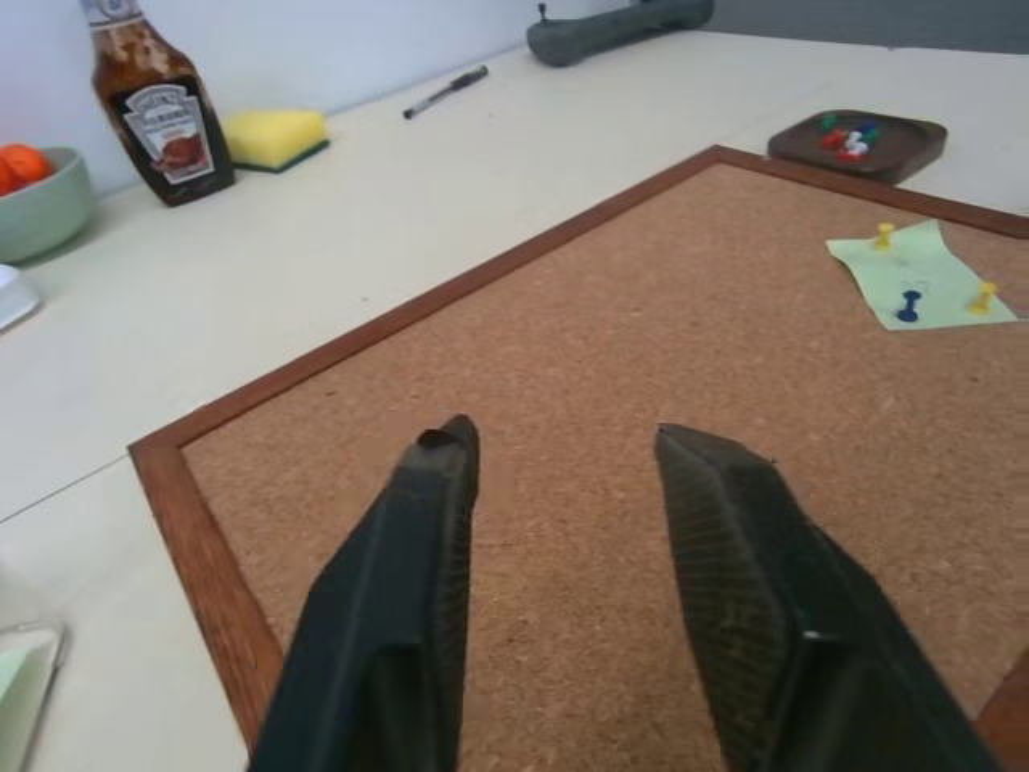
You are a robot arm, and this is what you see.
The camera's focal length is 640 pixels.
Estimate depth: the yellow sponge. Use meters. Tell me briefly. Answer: I'd say 0.536 m.
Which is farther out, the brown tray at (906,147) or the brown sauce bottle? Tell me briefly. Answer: It would be the brown sauce bottle.
